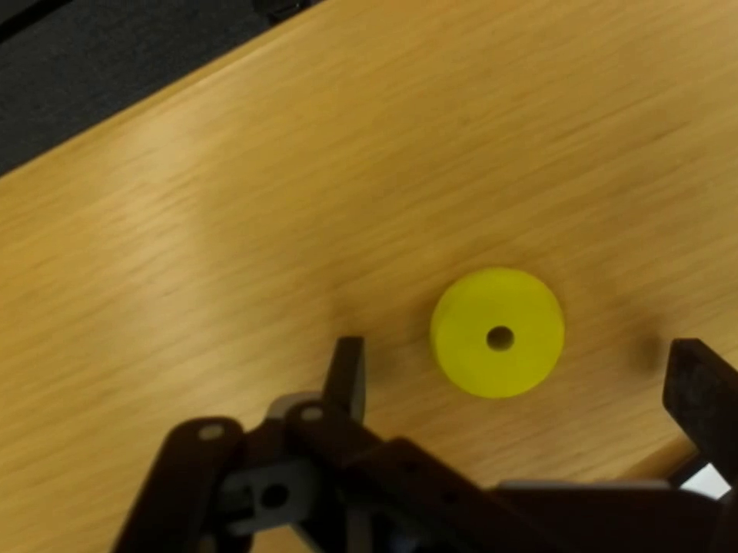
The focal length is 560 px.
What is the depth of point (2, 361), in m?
0.16
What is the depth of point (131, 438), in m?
0.17
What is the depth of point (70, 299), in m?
0.16
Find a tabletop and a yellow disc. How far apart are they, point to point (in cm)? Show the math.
Tabletop: at (532, 138), depth: about 14.8 cm
Yellow disc: at (493, 314), depth: about 14.7 cm
Offset in the image plane: about 4.7 cm
Depth offset = 14.8 - 14.7 = 0.1 cm
Straight-line distance = sqrt(offset in the image plane^2 + depth offset^2) = sqrt(4.7^2 + 0.1^2) = 4.7 cm
